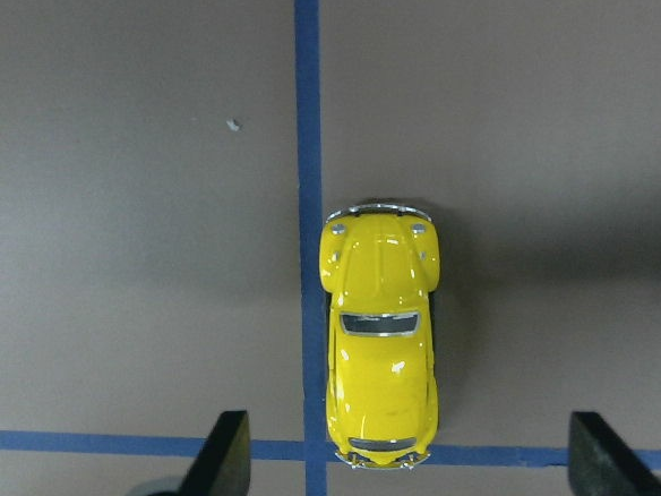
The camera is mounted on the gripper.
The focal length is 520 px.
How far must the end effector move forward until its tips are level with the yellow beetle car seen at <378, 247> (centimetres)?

3.9

